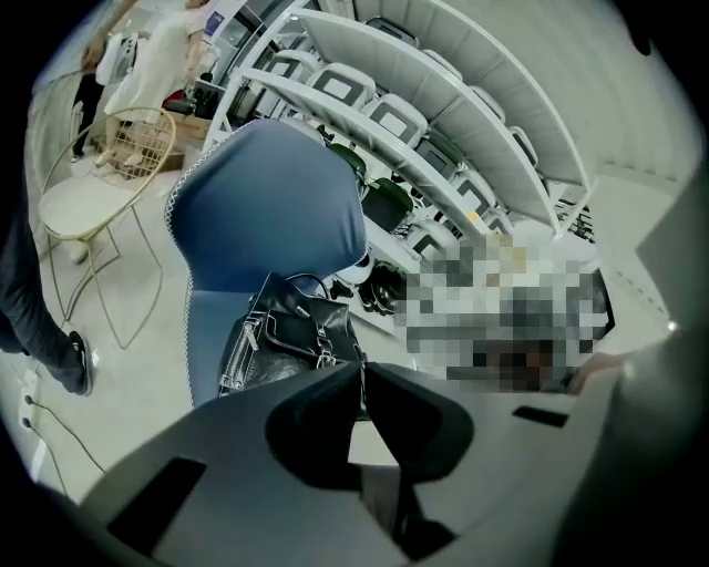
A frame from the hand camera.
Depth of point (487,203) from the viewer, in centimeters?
Around 83.4 centimeters
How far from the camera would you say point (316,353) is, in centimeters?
Around 23.4 centimeters
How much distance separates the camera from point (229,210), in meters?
Around 0.251 meters
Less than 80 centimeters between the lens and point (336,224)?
Yes
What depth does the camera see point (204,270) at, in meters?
Around 0.292 meters
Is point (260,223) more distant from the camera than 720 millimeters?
No
